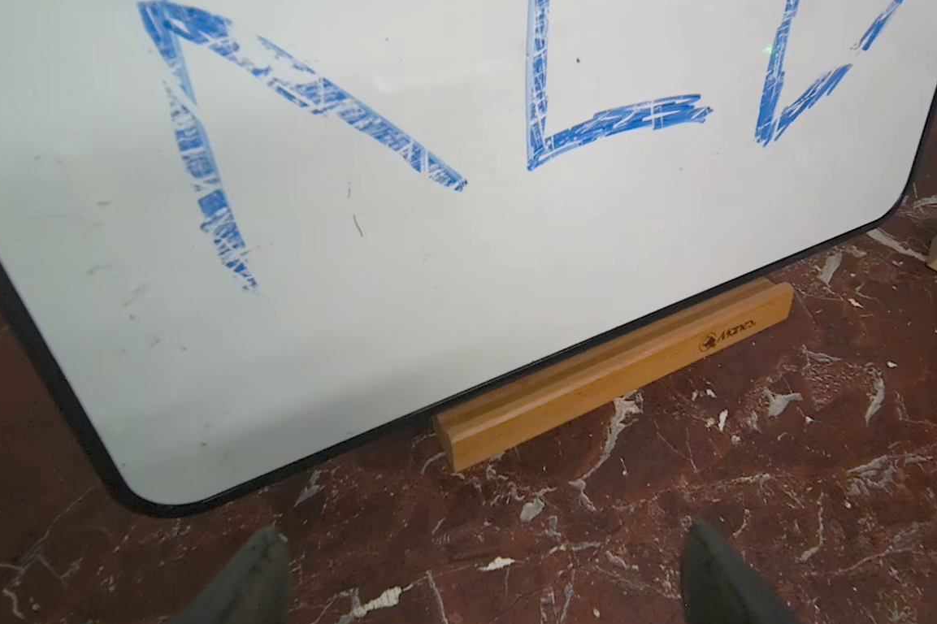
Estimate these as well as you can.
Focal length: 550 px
- Is the wooden stand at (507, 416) left or right of the gripper, and by how much?
- Right: 1.0 centimeters.
- How far in the gripper's pointing direction does the wooden stand lie beyond the fingertips?
- 10.8 centimeters.
